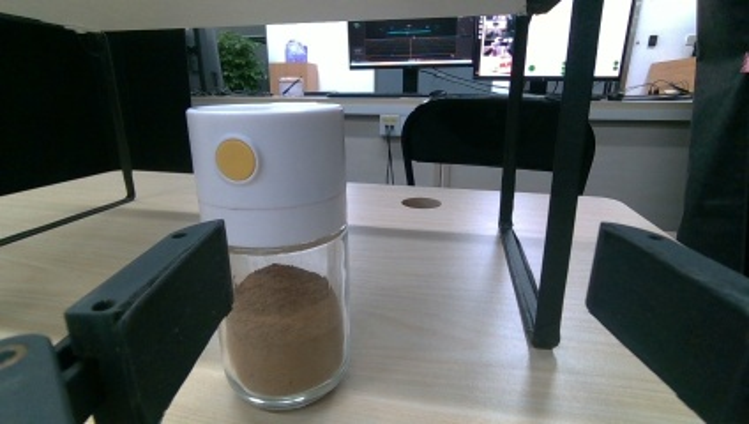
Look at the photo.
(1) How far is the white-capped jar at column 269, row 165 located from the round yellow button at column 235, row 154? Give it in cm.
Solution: 1.1 cm
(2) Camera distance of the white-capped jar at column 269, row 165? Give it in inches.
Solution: 5.1 in
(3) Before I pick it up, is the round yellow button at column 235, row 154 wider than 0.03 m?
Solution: No
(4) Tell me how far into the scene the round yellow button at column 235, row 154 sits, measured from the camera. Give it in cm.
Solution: 12.8 cm
